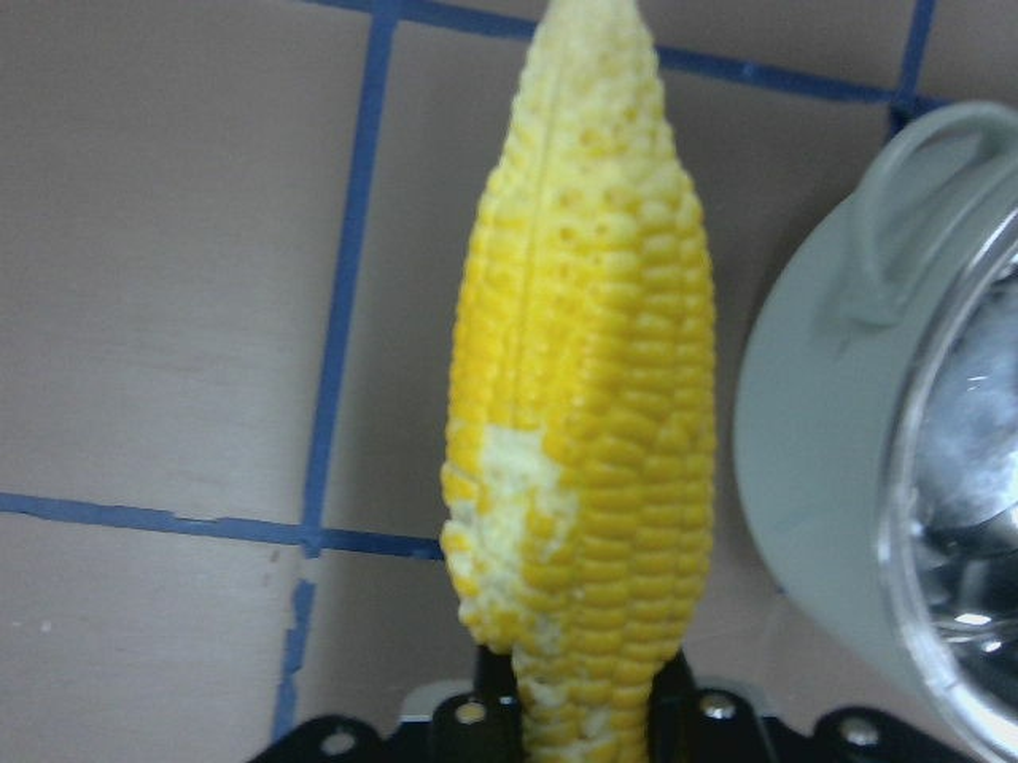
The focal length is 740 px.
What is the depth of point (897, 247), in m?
0.247
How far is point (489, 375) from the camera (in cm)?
12.0
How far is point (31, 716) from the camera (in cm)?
34.7
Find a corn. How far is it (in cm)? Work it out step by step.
Position in the image: (578, 472)
Endpoints: (451, 378), (712, 384)
Size in pixels = sqrt((712 - 451)^2 + (384 - 378)^2) = 261 px
Actual size ≈ 4.4 cm
Depth = focal length * actual size / size in pixels = 740 * 4.4 / 261 = 12.5 cm
